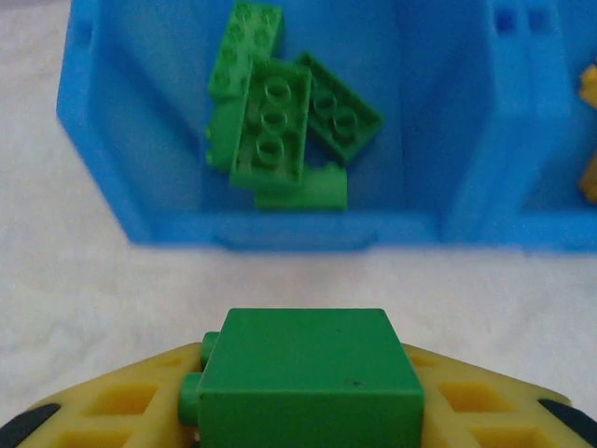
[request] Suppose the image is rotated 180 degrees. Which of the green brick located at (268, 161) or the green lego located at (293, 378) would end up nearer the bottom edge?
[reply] the green brick
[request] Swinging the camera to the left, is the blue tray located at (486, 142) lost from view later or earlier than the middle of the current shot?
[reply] earlier
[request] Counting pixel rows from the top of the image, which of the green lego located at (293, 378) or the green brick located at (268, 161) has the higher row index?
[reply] the green lego
